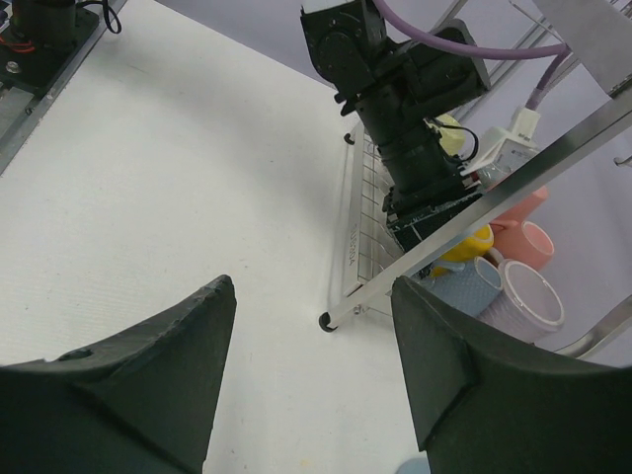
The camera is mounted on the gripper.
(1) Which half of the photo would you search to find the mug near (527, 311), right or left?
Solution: Right.
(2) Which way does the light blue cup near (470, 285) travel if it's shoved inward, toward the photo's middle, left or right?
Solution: Left.
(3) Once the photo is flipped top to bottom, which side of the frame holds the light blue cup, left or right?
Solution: Right.
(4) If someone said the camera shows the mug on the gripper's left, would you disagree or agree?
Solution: Disagree.
